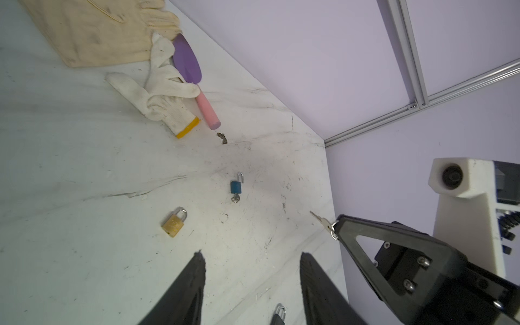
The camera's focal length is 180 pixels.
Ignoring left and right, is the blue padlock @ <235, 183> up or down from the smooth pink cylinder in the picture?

down

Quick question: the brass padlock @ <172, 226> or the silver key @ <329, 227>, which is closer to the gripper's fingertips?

silver key

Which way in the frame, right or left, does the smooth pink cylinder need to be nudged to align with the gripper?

right

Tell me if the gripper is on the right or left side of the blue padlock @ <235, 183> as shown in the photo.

right

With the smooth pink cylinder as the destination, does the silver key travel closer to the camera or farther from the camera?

farther

